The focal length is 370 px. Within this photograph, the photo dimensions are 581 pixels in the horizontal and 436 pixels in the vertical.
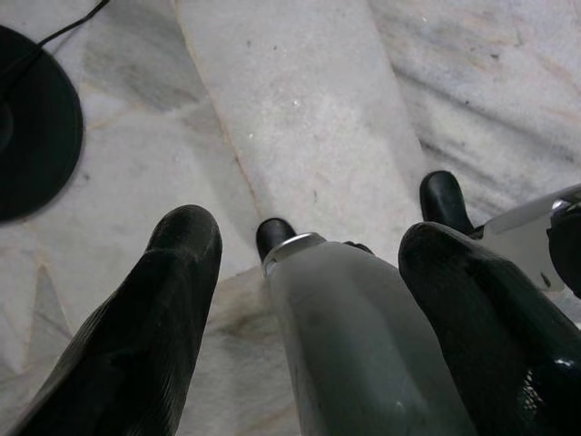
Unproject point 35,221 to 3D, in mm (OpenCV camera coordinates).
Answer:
(-409, 5, 581)

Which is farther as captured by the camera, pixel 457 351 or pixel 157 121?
pixel 157 121

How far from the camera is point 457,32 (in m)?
0.598

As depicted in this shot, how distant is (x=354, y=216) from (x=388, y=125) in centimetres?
15.9

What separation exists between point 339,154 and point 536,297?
54.9 cm

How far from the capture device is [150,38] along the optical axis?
1.867 feet

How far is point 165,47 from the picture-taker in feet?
1.874

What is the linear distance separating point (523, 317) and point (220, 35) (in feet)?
2.016

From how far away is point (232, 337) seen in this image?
61.0 centimetres

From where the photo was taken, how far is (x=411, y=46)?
0.595m

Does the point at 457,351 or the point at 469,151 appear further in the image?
the point at 469,151

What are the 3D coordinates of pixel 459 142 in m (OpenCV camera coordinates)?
(0.276, -0.126, 0.611)

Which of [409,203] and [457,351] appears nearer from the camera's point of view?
[457,351]

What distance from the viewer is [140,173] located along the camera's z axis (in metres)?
0.584

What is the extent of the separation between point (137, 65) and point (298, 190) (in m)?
0.317

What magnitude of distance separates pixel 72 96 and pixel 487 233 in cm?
61.5

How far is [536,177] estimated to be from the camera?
2.044 feet

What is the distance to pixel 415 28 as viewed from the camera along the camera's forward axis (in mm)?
594

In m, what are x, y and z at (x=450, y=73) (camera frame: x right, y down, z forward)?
(0.258, -0.238, 0.603)

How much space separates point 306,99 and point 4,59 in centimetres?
45.1

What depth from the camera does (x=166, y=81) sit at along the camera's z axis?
0.575 meters
